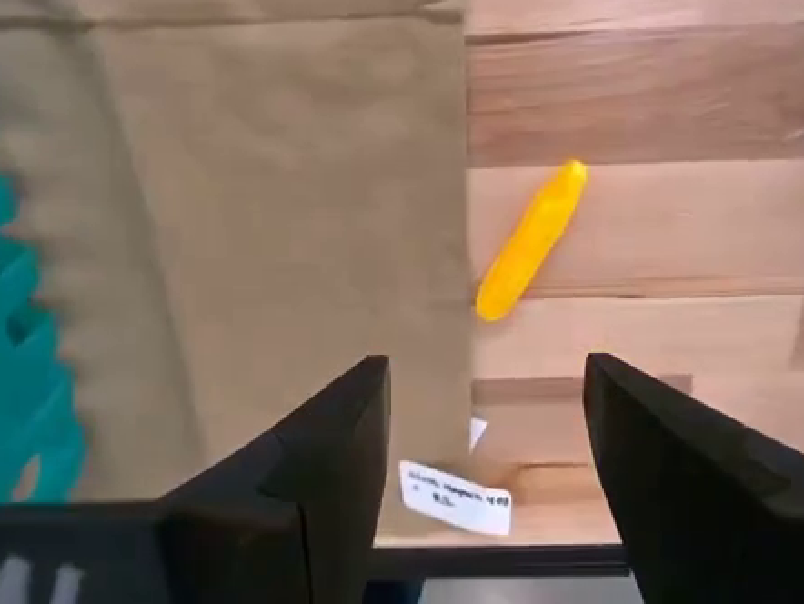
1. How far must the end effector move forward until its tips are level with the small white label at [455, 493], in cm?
11.7 cm along the approach axis.
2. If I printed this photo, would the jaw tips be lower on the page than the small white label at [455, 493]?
No.
